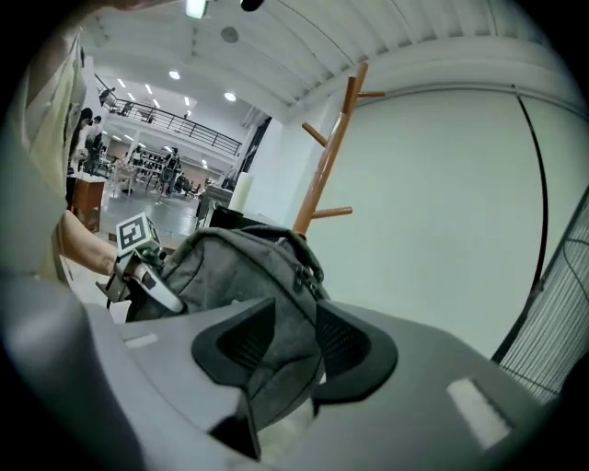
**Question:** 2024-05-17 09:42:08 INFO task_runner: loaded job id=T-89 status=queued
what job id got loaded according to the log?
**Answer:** T-89

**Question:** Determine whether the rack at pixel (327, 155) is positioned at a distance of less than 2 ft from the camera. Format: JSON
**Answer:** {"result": true}

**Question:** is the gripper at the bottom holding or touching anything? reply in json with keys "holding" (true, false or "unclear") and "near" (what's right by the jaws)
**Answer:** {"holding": "unclear", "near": "dark grey backpack"}

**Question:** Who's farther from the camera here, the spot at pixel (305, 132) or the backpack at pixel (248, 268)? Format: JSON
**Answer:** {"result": "spot at pixel (305, 132)"}

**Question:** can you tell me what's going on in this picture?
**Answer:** a gripper with black jaws is up close to a dark grey backpack, with a wooden coat rack by a pale wall behind it and a big indoor space with people off to the left.

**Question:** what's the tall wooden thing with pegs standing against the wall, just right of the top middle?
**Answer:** a coat rack

